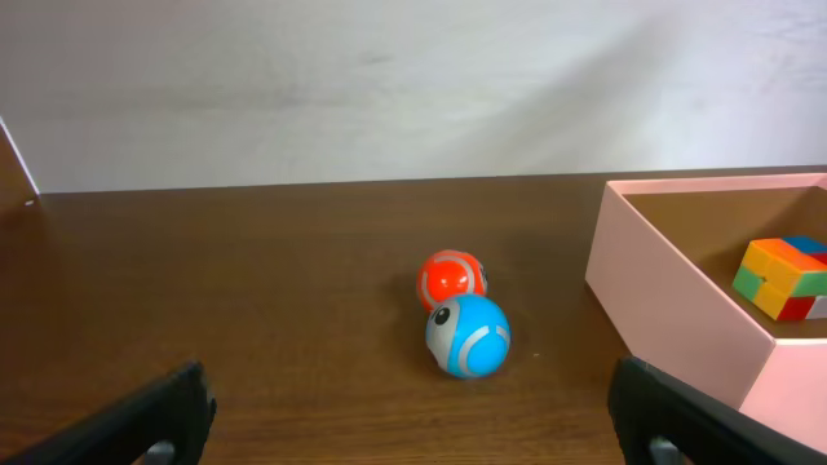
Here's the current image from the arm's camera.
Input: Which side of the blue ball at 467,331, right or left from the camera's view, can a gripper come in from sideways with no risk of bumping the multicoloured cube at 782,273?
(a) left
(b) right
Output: a
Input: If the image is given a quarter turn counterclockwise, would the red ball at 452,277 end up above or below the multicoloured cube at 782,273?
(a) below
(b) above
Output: a
